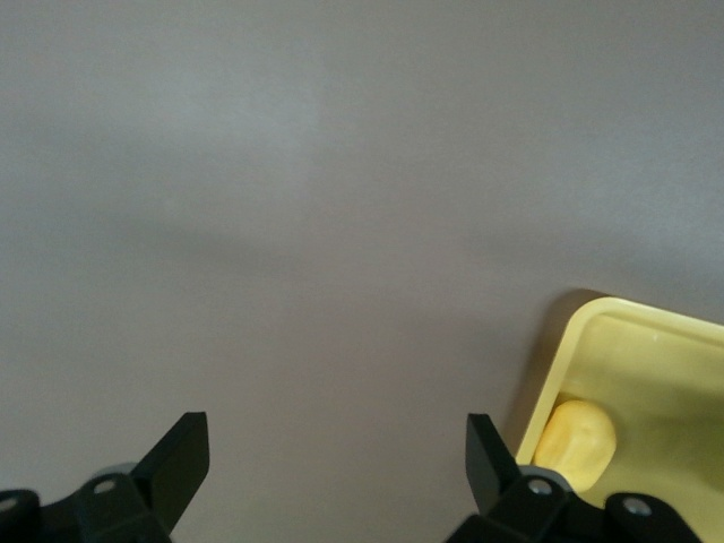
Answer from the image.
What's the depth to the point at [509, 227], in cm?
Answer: About 41.0 centimetres.
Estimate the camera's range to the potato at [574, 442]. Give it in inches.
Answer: Estimated at 16.2 inches.
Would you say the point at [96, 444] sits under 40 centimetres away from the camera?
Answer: No
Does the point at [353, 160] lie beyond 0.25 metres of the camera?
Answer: Yes
